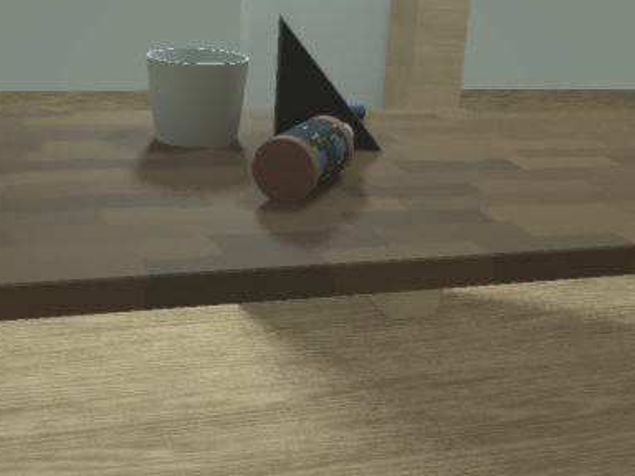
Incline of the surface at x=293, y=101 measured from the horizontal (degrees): 90
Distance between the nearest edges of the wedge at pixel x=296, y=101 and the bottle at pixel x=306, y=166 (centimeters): 5.7
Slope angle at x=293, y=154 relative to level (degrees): 89
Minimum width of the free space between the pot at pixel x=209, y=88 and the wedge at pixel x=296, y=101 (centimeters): 3.7
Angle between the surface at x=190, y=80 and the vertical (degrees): 5
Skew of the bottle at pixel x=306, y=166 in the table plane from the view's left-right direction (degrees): 70
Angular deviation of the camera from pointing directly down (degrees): 71
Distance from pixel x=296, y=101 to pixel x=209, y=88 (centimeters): 10.8
